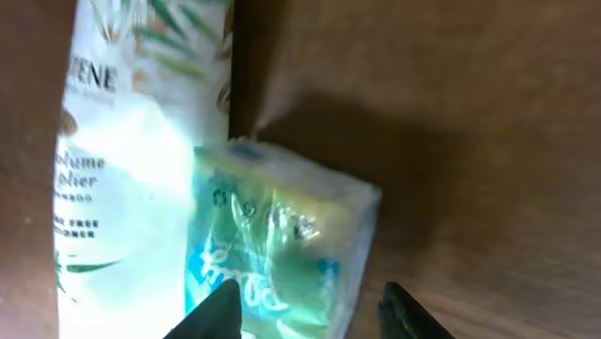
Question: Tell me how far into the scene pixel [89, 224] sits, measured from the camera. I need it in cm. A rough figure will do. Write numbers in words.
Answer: twelve centimetres

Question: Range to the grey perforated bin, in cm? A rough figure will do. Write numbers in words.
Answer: not in view

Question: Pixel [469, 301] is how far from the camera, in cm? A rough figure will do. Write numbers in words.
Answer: ten centimetres

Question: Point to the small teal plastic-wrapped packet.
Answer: [279, 245]

